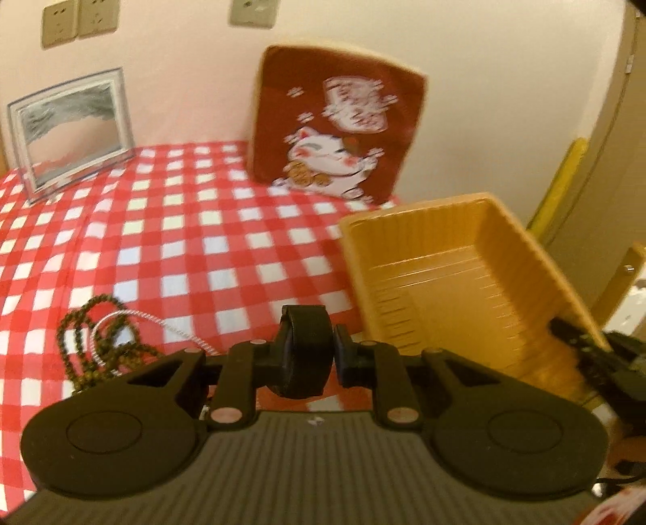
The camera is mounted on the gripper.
- distance from camera to the spot at pixel [405, 339]: 28.5 centimetres.
- farther from camera (the spot at pixel [73, 259] vs the spot at pixel [422, 64]): The spot at pixel [422, 64].
- the spot at pixel [323, 39] vs the spot at pixel [393, 270] depth delta: 13.5 centimetres.
- the spot at pixel [523, 253] range from camera: 26.6 centimetres.
- d(the spot at pixel [73, 259], the spot at pixel [405, 339]): 38.6 centimetres.
